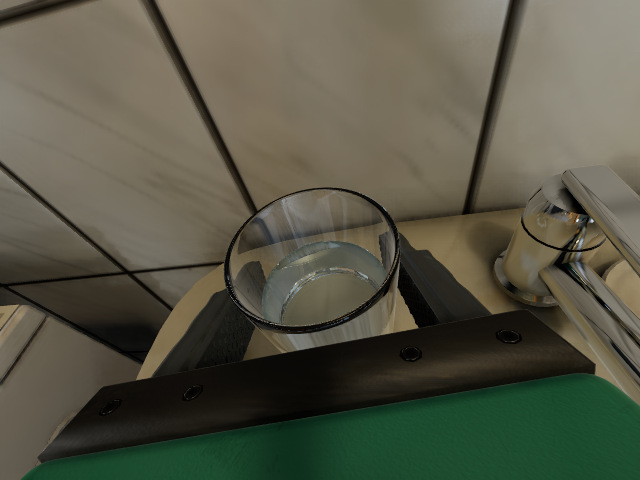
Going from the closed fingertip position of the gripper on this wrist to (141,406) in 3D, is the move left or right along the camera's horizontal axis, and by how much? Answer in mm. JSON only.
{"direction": "left", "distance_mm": 43}

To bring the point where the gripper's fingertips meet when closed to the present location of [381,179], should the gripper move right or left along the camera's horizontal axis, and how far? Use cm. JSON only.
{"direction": "right", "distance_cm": 5.1}

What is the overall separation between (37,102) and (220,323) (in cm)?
23.0

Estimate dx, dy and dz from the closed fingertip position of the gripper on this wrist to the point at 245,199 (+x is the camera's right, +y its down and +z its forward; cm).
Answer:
(-7.2, -5.4, 9.3)

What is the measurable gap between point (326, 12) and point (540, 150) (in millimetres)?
188

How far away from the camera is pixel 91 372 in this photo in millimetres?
276

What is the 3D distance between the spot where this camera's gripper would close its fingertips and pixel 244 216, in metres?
0.14

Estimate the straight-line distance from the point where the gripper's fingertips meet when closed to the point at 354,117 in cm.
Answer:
11.1

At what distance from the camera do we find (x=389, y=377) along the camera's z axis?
0.06 meters

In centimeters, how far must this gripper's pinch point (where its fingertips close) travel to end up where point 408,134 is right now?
12.1

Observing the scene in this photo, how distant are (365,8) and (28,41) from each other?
20.8cm

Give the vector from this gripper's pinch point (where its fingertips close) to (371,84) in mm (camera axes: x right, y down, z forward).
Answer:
(32, -119, 12)

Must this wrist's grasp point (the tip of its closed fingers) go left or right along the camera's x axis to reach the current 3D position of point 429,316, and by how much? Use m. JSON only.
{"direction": "right", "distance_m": 0.036}

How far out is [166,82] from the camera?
0.20 meters

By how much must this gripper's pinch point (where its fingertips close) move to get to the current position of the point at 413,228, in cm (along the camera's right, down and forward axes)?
(8.7, -2.7, 9.6)

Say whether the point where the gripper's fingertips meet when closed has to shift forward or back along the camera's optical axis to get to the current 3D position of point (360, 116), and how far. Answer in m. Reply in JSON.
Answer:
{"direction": "forward", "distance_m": 0.028}

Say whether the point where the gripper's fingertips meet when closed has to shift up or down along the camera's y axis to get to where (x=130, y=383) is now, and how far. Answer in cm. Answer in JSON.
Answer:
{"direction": "down", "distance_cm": 2.2}

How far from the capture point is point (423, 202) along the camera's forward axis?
0.27 metres

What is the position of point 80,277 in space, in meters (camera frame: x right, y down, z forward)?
(-0.317, 0.050, 0.391)

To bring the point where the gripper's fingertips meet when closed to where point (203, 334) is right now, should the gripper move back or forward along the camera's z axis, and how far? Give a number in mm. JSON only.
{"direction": "back", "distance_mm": 72}
